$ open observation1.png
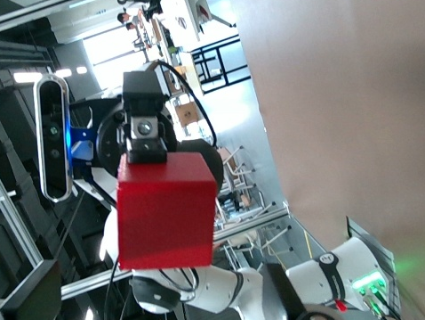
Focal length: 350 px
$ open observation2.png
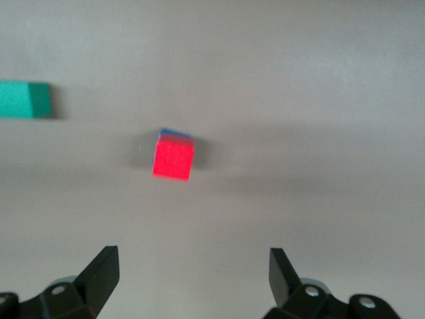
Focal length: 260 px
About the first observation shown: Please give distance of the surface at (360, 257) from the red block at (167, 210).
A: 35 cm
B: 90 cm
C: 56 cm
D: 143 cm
B
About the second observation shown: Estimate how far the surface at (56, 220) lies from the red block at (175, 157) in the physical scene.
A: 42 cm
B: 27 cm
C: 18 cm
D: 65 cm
B
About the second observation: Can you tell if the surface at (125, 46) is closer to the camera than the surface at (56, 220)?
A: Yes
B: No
A
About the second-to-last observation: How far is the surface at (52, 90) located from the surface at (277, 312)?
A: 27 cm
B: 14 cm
A
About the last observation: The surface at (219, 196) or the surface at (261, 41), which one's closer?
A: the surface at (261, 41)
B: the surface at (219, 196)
A
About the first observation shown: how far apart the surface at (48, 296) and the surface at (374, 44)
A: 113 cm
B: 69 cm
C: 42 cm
B
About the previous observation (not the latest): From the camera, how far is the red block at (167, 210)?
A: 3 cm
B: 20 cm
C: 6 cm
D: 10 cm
B
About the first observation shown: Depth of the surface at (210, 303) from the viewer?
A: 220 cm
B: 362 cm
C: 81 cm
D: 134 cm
C
